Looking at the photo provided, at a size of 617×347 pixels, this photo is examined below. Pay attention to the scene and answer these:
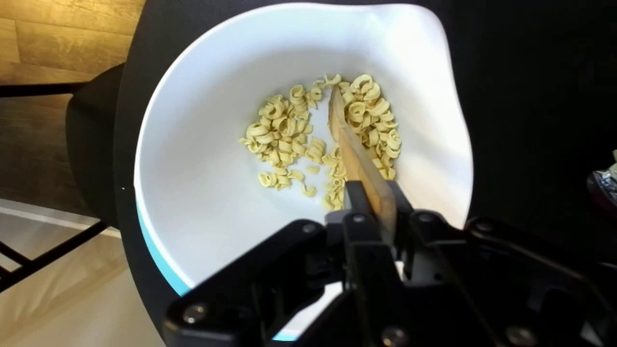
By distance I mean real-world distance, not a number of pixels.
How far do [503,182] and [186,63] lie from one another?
369 millimetres

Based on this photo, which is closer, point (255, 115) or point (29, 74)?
point (255, 115)

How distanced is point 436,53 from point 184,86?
0.675 ft

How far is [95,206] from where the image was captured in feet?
2.982

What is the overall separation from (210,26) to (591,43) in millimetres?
422

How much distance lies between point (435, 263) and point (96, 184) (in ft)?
3.173

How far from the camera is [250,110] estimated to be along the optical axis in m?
0.408

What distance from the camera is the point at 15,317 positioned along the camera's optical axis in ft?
3.195

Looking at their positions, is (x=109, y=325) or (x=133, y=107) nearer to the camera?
(x=133, y=107)

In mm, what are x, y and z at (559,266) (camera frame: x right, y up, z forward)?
(71, -26, 101)

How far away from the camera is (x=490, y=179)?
421 mm

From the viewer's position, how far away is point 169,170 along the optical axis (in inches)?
13.45

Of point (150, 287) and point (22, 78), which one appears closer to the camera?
point (150, 287)

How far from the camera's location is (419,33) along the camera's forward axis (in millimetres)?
253

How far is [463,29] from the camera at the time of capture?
0.388 meters

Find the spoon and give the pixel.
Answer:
(356, 154)

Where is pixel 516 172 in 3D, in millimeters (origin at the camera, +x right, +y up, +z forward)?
(241, 2, 413)

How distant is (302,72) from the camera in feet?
1.232
